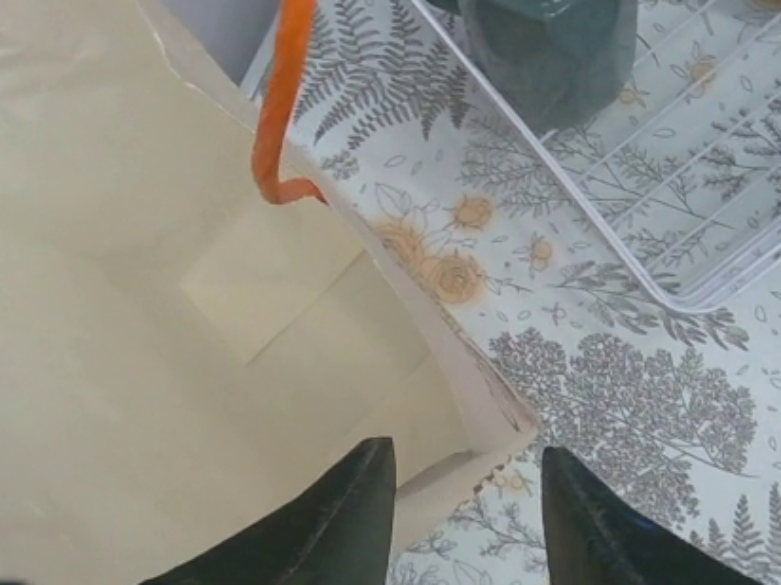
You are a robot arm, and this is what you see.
Relative to the camera, the grey-green mug seen at <544, 8> sits at a depth of 289 millimetres.
To reach the grey-green mug seen at <544, 8>, the hand has to go right.
